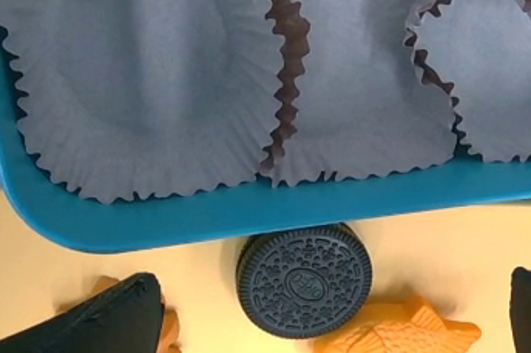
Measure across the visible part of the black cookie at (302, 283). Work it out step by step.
Physical size ≈ 4.6 cm
Edges: (238, 293), (371, 274)
Size in the image = √((371 - 238)² + (293 - 274)²) = 134 px
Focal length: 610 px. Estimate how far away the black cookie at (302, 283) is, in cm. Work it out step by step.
Depth = focal length × physical size / size in the image = 610 × 4.6 / 134 = 20.9 cm
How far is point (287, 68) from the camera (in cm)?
15.8
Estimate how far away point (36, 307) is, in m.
0.196
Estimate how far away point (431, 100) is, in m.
0.178
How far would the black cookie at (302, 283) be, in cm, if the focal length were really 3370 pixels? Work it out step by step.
Depth = focal length × physical size / size in the image = 3370 × 4.6 / 134 = 115.7 cm
